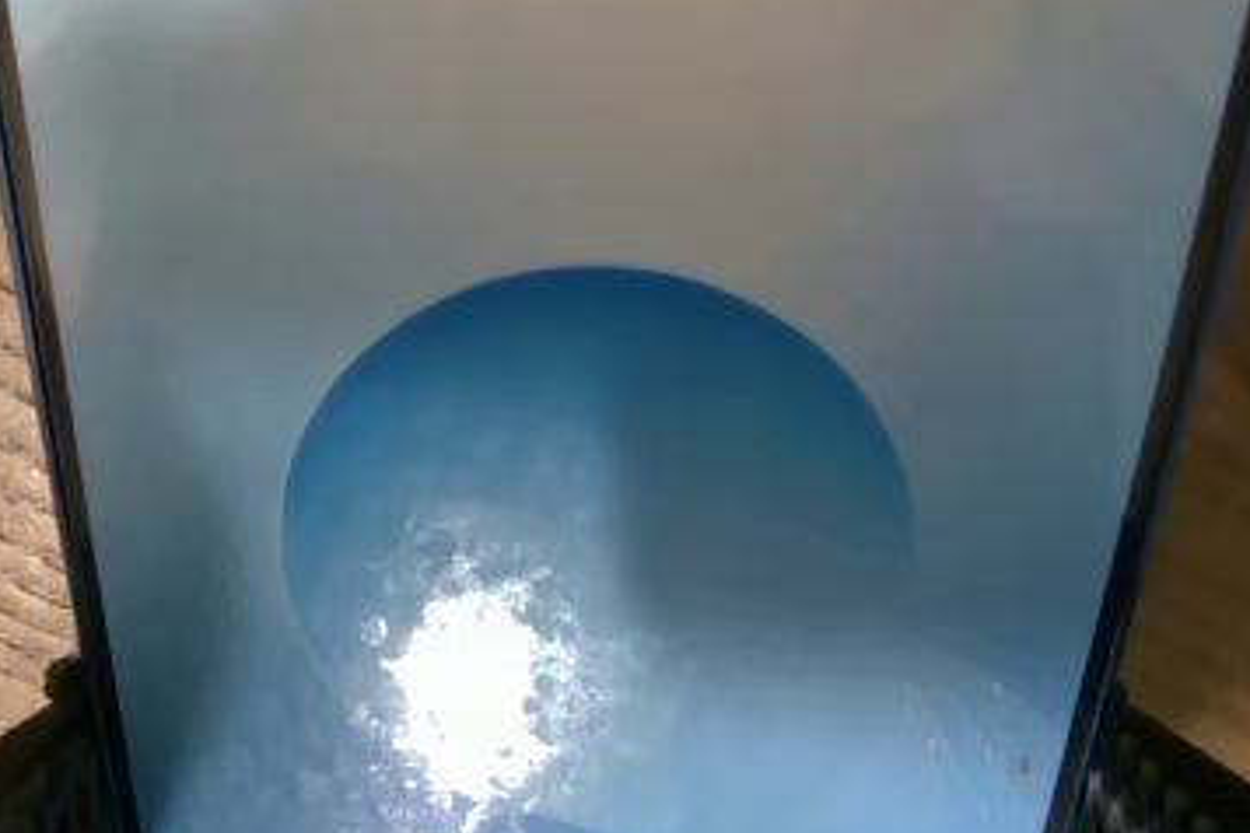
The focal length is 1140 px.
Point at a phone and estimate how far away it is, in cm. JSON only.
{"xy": [628, 120], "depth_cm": 6.5}
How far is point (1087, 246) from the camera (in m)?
0.07
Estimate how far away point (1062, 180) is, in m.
0.07
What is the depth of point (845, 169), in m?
0.07
